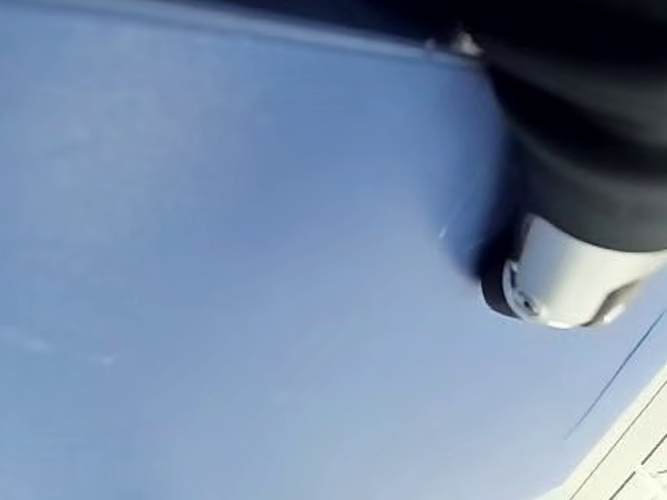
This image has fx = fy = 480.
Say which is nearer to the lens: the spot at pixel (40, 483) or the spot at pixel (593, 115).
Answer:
spot at pixel (593, 115)
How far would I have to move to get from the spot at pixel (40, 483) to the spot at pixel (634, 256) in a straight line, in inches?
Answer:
4.1
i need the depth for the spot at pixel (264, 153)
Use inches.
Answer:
2.4
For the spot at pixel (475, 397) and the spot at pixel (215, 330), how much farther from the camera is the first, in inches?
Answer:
2.1
